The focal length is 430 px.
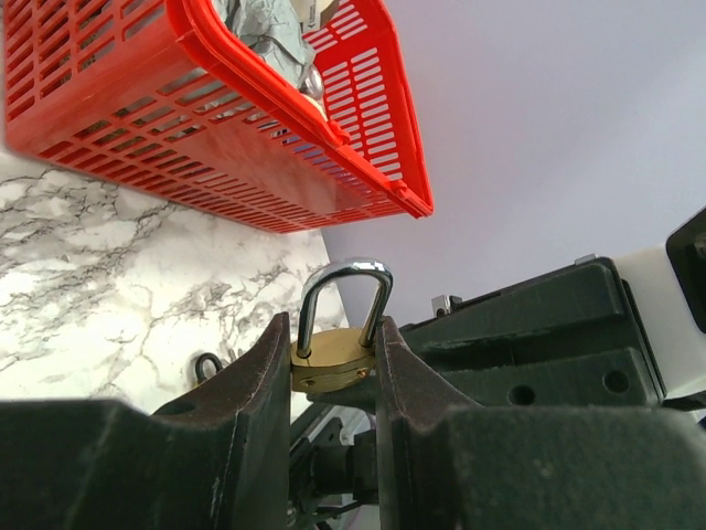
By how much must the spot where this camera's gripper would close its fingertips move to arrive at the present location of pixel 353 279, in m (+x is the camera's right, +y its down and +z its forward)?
(0.002, 0.000, 0.699)

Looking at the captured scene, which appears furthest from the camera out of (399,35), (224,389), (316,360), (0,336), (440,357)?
(399,35)

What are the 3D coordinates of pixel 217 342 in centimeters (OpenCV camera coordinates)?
(-16.2, 8.5, 50.5)

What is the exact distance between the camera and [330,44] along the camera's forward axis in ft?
2.17

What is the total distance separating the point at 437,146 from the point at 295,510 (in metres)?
0.60

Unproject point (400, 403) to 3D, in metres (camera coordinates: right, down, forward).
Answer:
(0.008, 0.024, 0.076)

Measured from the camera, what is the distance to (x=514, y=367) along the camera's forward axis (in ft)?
0.55

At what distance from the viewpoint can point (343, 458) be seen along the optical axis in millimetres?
580

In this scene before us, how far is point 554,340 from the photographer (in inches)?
7.03

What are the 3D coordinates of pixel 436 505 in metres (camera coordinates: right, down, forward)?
(0.008, 0.025, 0.045)

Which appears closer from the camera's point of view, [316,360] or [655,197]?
[316,360]

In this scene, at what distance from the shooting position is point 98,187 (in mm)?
409

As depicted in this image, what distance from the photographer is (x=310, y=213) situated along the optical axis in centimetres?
57.0

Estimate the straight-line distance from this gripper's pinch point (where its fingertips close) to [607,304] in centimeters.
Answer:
10.3

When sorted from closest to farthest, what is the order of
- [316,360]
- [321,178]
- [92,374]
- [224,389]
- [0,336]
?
[224,389]
[316,360]
[0,336]
[92,374]
[321,178]

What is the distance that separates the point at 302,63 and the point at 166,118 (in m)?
0.11

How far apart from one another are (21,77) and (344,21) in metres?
0.44

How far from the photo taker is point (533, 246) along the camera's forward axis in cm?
71.7

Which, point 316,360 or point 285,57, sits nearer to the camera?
point 316,360

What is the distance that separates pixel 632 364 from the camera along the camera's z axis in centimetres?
15.3

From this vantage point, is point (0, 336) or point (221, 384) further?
point (0, 336)

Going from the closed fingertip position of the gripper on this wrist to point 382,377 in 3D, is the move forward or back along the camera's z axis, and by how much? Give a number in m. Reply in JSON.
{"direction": "back", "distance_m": 0.055}

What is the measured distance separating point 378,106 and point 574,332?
54.5 centimetres

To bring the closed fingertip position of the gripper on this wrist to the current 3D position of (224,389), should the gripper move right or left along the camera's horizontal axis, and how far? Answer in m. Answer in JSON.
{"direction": "left", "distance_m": 0.020}

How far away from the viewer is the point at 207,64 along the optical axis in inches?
9.20

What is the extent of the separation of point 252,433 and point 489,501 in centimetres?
5.1

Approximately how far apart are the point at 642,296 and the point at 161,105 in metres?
0.30
